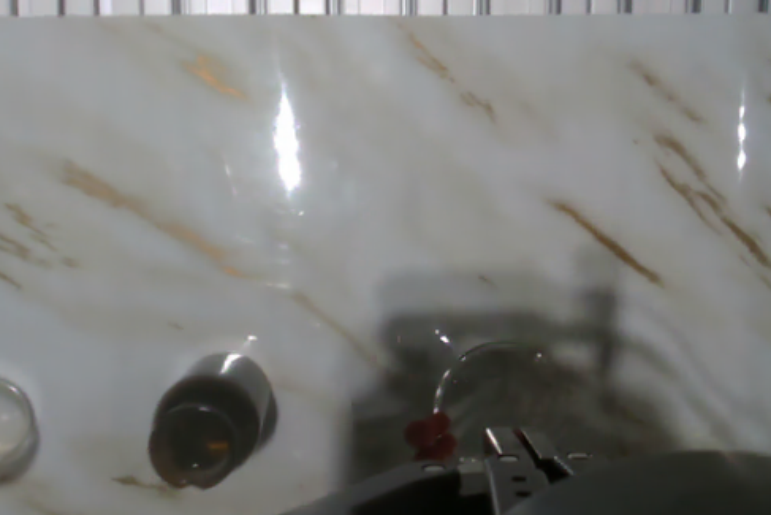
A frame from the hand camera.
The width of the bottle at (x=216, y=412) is 5.4 cm.
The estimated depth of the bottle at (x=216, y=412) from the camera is 34.7 cm.
